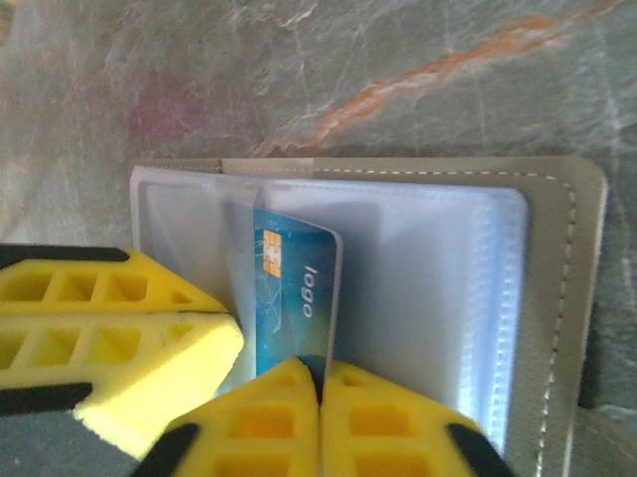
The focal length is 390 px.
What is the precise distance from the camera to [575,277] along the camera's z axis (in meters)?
0.064

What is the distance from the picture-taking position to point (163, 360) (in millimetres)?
90

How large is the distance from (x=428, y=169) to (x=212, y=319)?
66mm

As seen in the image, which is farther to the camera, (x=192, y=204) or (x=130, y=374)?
(x=192, y=204)

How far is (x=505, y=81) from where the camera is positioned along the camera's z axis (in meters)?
0.068

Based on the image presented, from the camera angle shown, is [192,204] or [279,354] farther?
[192,204]

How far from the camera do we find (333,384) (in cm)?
7.8

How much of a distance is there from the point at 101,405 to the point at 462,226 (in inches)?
3.14

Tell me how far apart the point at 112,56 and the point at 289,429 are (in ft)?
0.599

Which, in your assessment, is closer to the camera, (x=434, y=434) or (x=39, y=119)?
(x=434, y=434)

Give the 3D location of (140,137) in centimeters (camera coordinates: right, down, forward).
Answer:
(-7.8, -4.2, 16.6)

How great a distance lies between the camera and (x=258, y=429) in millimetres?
73

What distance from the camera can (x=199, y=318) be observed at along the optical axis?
0.332 ft

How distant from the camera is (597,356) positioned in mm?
63

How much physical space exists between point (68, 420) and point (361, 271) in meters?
0.068

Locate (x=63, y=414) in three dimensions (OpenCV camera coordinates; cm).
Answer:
(-5.2, 3.6, 7.7)

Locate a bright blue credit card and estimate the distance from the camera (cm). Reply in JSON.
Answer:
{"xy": [294, 293], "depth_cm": 9.1}

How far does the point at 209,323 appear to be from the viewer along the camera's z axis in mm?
101
